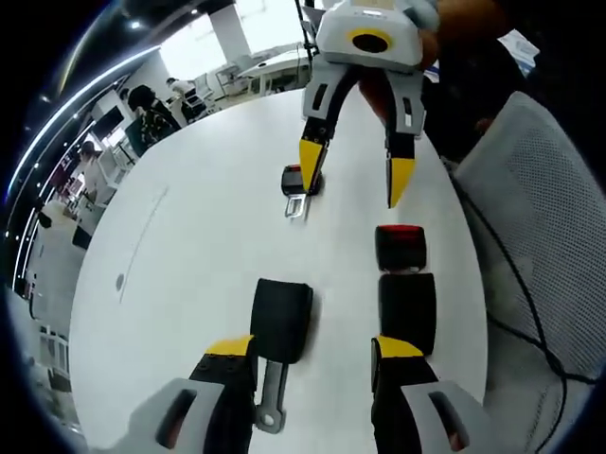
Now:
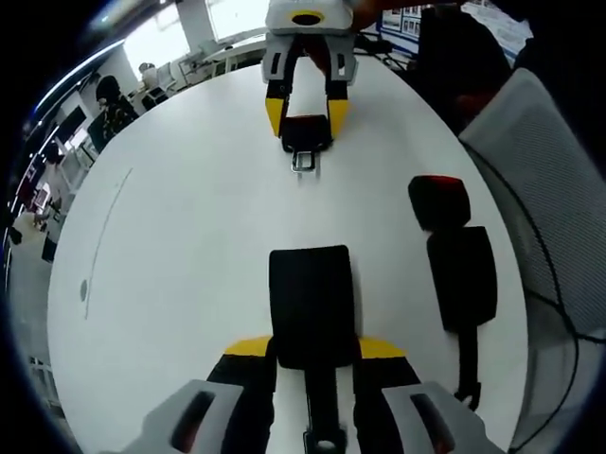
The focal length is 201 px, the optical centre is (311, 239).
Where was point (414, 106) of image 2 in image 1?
hidden
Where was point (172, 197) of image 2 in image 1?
[198, 223]
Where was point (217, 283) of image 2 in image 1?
[222, 293]
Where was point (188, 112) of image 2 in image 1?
[217, 142]
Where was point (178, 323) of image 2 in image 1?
[191, 317]
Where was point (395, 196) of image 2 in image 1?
[364, 243]
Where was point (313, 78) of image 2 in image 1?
hidden
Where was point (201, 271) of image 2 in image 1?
[212, 284]
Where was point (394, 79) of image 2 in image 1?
hidden
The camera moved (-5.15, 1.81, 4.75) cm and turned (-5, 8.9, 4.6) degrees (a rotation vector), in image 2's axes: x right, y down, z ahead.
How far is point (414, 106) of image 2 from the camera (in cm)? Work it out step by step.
Match in image 1: hidden, so can't triangulate
Depth by eye ≈ 23.5 cm
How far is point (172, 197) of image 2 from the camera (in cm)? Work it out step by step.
Match in image 1: (198, 223)
Lens distortion: too large to triangulate
Depth by eye ≈ 19.0 cm
